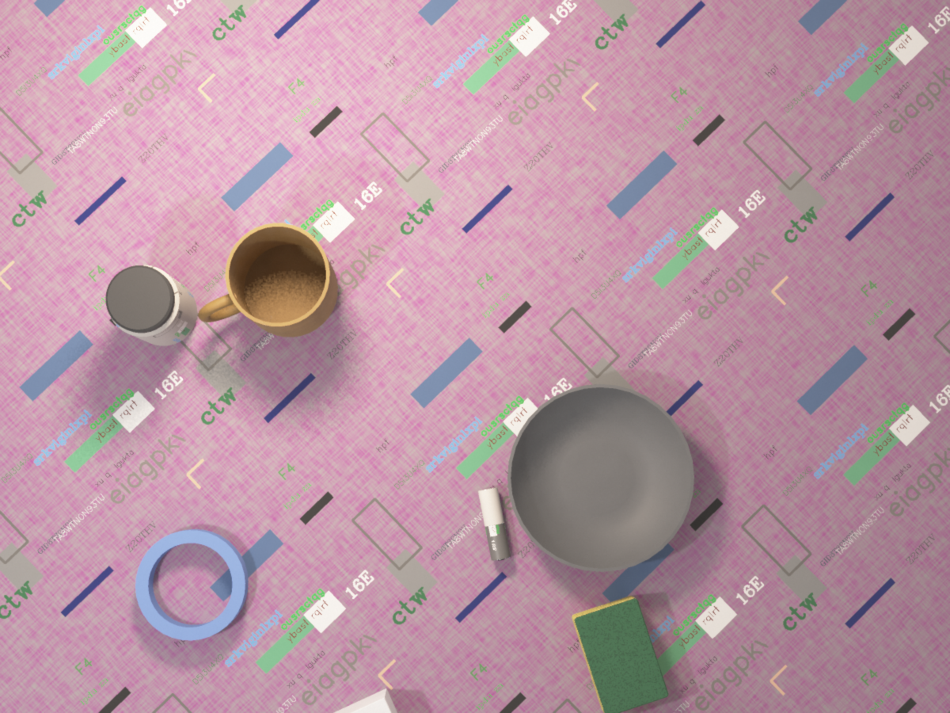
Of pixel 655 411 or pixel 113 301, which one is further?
pixel 655 411

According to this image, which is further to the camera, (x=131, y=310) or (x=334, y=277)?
(x=334, y=277)

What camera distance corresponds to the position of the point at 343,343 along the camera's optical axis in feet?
4.80

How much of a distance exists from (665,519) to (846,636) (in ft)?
0.67

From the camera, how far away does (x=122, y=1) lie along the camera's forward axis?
4.855 ft

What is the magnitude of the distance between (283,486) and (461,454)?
0.549 ft

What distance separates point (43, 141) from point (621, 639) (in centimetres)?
70.6

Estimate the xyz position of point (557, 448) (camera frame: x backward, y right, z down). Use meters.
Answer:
(-1.456, 0.077, 0.085)

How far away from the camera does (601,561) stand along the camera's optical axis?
142.5cm

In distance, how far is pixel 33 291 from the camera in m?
1.46

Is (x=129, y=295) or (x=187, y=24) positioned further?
(x=187, y=24)

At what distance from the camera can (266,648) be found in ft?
4.73

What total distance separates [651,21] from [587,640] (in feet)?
1.91

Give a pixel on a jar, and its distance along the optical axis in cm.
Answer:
(151, 305), 133.1 cm

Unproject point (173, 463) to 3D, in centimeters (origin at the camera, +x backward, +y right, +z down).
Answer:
(-145.1, -27.9, 9.8)

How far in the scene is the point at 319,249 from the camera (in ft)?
4.44

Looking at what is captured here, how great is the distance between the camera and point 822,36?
1.49 m

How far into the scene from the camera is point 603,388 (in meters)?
1.43
